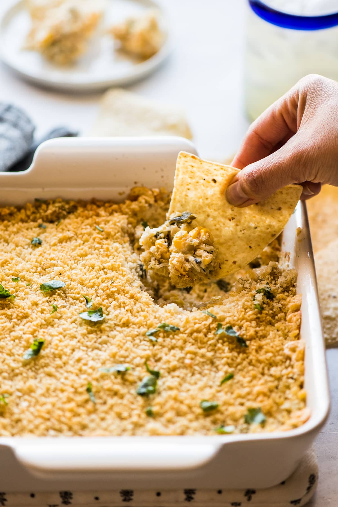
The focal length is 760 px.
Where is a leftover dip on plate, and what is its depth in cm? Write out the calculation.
Location: (139, 35)
Endpoints: (109, 31), (164, 36)
Size in the image = sqrt((164 - 109)^2 + (36 - 31)^2) = 55 px
Actual size ≈ 5.9 cm
Depth = focal length * actual size / size in the image = 760 * 5.9 / 55 = 81.5 cm
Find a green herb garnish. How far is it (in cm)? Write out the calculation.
Location: (164, 328)
Endpoints: (145, 333), (178, 327)
Size in the image = sqrt((178 - 145)^2 + (333 - 327)^2) = 34 px
Actual size ≈ 2.2 cm
Depth = focal length * actual size / size in the image = 760 * 2.2 / 34 = 49.2 cm
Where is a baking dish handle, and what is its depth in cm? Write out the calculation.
Location: (112, 455)
Endpoints: (16, 455), (217, 451)
Size in the image = sqrt((217 - 16)^2 + (455 - 451)^2) = 201 px
Actual size ≈ 11.3 cm
Depth = focal length * actual size / size in the image = 760 * 11.3 / 201 = 42.7 cm
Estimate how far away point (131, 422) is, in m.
0.459
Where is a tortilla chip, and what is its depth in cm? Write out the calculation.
Location: (225, 216)
Endpoints: (175, 174), (272, 240)
Size in the image = sqrt((272 - 175)^2 + (240 - 174)^2) = 117 px
Actual size ≈ 8.3 cm
Depth = focal length * actual size / size in the image = 760 * 8.3 / 117 = 53.9 cm
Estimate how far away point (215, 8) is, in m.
0.954
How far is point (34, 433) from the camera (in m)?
0.457
